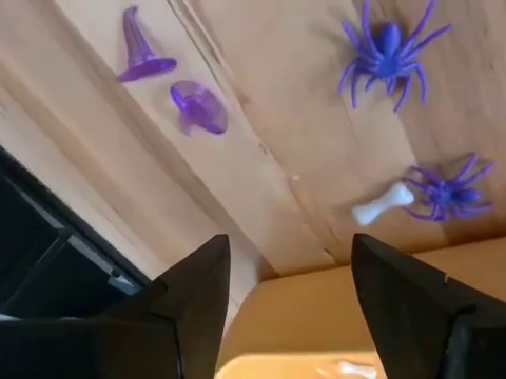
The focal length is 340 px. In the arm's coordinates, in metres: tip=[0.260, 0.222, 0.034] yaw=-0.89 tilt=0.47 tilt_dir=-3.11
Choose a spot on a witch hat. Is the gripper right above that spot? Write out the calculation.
Witch hat: pixel (140, 58)
Spot straight below the gripper: (319, 173)
Offset right in the image ≈ -0.069 m
Offset up in the image ≈ 0.039 m
Image right, in the arm's axes = (cos(yaw), sin(yaw)) = (cos(-0.89), sin(-0.89)) = (0.629, -0.777)
Image up, in the arm's axes = (-sin(yaw), cos(yaw)) = (0.777, 0.629)
Move = offset right * image right + offset up * image up = -0.069 * (0.629, -0.777) + 0.039 * (0.777, 0.629) = (-0.013, 0.078) m
Goal = tip + move = (0.260, 0.222) + (-0.013, 0.078) = (0.247, 0.300) m
Distance to move = sqrt((-0.013)^2 + 0.078^2) = 0.079 m
Lined up (within 0.02 m)? 0.079 >= 0.02, so no
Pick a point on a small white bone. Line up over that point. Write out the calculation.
Small white bone: pixel (382, 205)
Spot straight below the gripper: (319, 173)
Offset right in the image ≈ 0.027 m
Offset up in the image ≈ -0.011 m
Image right, in the arm's axes = (cos(yaw), sin(yaw)) = (cos(-0.89), sin(-0.89)) = (0.629, -0.777)
Image up, in the arm's axes = (-sin(yaw), cos(yaw)) = (0.777, 0.629)
Move = offset right * image right + offset up * image up = 0.027 * (0.629, -0.777) + (-0.011) * (0.777, 0.629) = (0.008, -0.028) m
Goal = tip + move = (0.260, 0.222) + (0.008, -0.028) = (0.268, 0.194) m
Distance to move = sqrt(0.008^2 + (-0.028)^2) = 0.029 m
Lined up before the move (within 0.02 m)? 0.029 >= 0.02, so no
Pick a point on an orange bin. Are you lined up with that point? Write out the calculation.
Orange bin: pixel (315, 311)
Spot straight below the gripper: (319, 173)
Offset right in the image ≈ 0.010 m
Offset up in the image ≈ -0.051 m
Image right, in the arm's axes = (cos(yaw), sin(yaw)) = (cos(-0.89), sin(-0.89)) = (0.629, -0.777)
Image up, in the arm's axes = (-sin(yaw), cos(yaw)) = (0.777, 0.629)
Move = offset right * image right + offset up * image up = 0.010 * (0.629, -0.777) + (-0.051) * (0.777, 0.629) = (-0.033, -0.040) m
Goal = tip + move = (0.260, 0.222) + (-0.033, -0.040) = (0.227, 0.182) m
Distance to move = sqrt((-0.033)^2 + (-0.040)^2) = 0.052 m
Lined up (within 0.02 m)? 0.052 >= 0.02, so no
